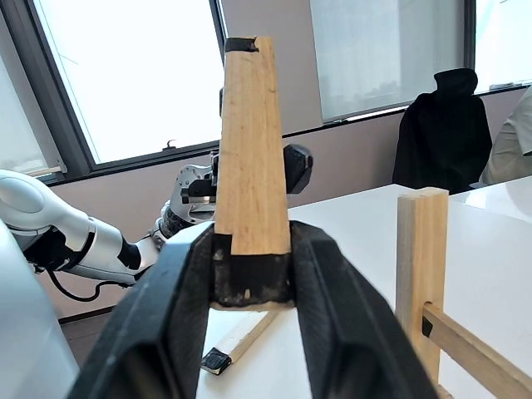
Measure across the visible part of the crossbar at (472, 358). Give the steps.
Real size: about 2.4 cm
Edge pixels: (465, 369), (485, 342)
Apparent size = sqrt((485 - 465)^2 + (369 - 342)^2) = 34 px
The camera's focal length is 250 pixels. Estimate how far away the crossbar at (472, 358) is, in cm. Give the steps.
Depth = focal length * real size / apparent size = 250 * 2.4 / 34 = 17.6 cm
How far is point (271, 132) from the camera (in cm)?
11.1
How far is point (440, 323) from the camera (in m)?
0.193
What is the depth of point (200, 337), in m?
0.077
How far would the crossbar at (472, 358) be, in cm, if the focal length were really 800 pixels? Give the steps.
Depth = focal length * real size / apparent size = 800 * 2.4 / 34 = 56.5 cm
